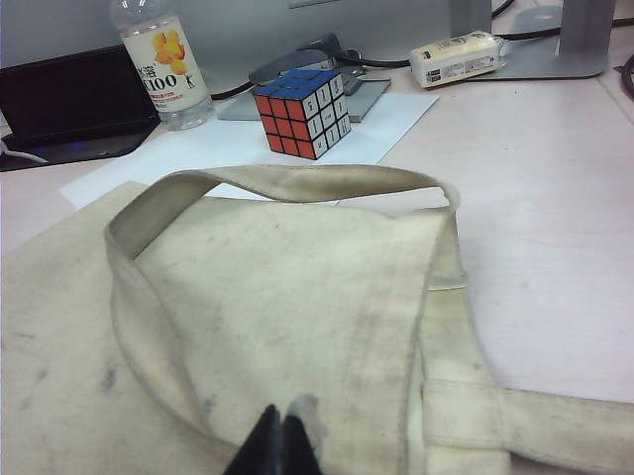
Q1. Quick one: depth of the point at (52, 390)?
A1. Approximately 9.1 inches.

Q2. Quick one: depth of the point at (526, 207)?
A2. Approximately 11.9 inches.

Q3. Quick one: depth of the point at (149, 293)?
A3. Approximately 10.2 inches.

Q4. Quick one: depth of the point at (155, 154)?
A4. Approximately 19.4 inches.

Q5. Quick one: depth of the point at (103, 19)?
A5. Approximately 22.0 inches.

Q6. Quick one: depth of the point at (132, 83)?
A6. Approximately 22.4 inches.

